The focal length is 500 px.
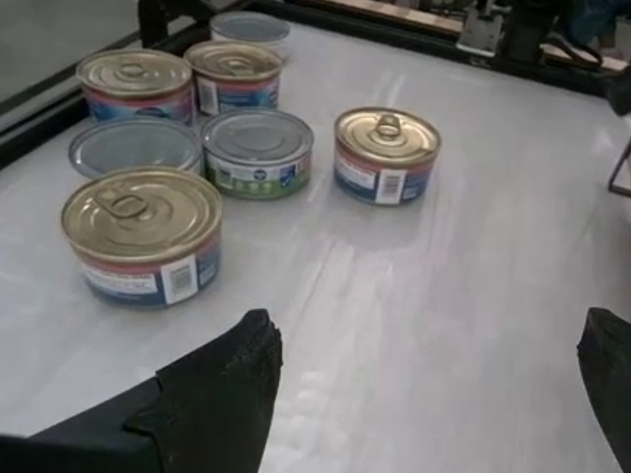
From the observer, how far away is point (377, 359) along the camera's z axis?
0.954 ft

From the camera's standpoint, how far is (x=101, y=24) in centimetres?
277.1

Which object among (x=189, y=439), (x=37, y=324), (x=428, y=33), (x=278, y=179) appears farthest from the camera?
(x=428, y=33)

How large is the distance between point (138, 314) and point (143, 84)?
0.685ft

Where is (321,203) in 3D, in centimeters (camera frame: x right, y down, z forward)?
(0.6, -2.6, 40.1)

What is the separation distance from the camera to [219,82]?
458 millimetres

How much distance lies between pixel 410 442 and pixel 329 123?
1.097ft

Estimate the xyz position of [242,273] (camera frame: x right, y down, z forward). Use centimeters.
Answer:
(-4.7, 2.5, 33.8)

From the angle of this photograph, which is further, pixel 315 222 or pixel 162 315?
pixel 315 222

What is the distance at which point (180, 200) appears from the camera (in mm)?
317

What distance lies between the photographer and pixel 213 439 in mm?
75

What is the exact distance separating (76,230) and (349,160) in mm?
194

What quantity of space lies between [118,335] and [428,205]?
0.247 metres

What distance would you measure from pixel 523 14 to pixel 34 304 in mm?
605

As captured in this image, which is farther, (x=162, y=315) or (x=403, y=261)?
(x=403, y=261)

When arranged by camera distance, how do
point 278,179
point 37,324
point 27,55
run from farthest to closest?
point 27,55 → point 278,179 → point 37,324

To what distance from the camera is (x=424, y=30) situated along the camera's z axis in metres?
0.718

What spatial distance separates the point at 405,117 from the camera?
42.8 centimetres

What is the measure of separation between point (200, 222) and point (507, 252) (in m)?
0.226

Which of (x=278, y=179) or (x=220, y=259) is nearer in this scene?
(x=220, y=259)

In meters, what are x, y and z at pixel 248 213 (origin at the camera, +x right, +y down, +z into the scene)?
(-0.048, -0.017, 0.386)

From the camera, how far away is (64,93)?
45.3 centimetres

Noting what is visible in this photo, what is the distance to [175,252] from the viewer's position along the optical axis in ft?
0.937
